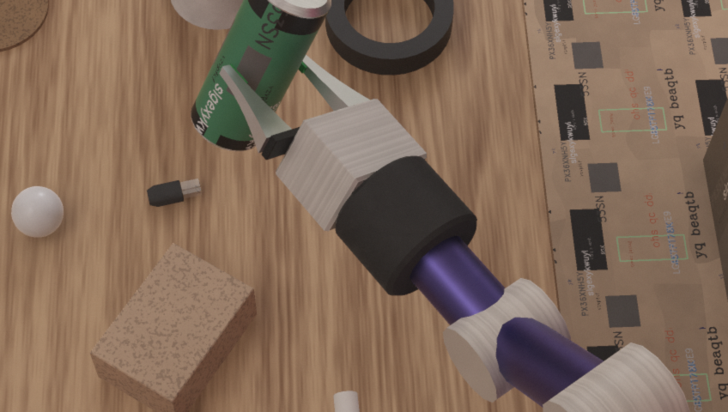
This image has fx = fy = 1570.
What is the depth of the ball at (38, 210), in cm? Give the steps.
Real span ≈ 3.9 cm
Edge pixels: (19, 230), (55, 194)
Span in pixels = √((55 - 19)² + (230 - 194)²) = 51 px
Depth = focal length × real span / span in pixels = 1570 × 3.9 / 51 = 120.1 cm
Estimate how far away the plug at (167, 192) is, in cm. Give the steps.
Real span ≈ 4.0 cm
Edge pixels: (149, 197), (199, 186)
Span in pixels = √((199 - 149)² + (197 - 186)²) = 51 px
Depth = focal length × real span / span in pixels = 1570 × 4.0 / 51 = 123.1 cm
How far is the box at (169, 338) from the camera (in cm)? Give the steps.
Real span ≈ 11.4 cm
Edge pixels: (129, 395), (219, 268)
Span in pixels = √((219 - 129)² + (395 - 268)²) = 156 px
Depth = focal length × real span / span in pixels = 1570 × 11.4 / 156 = 114.7 cm
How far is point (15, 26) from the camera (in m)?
1.322
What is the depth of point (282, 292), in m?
1.210
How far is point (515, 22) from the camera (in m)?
1.335
